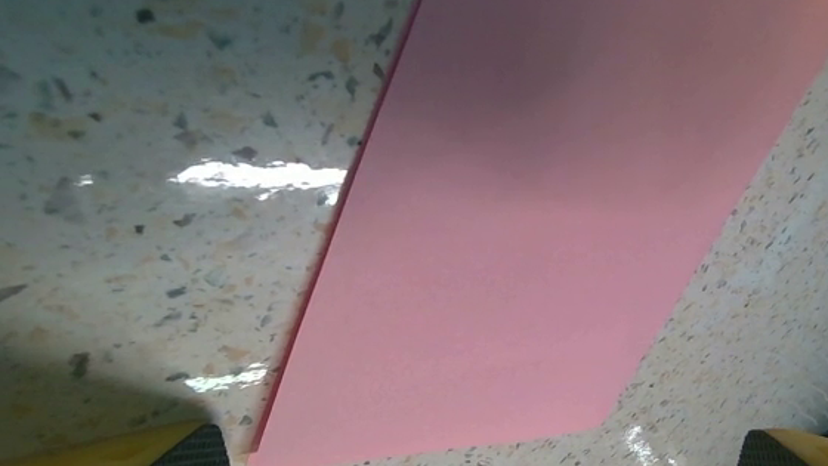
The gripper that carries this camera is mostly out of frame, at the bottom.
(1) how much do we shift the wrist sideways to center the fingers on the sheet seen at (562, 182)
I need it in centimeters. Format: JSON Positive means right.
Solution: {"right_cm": 1.4}
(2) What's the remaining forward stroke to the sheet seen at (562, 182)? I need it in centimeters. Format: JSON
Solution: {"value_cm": 2.9}
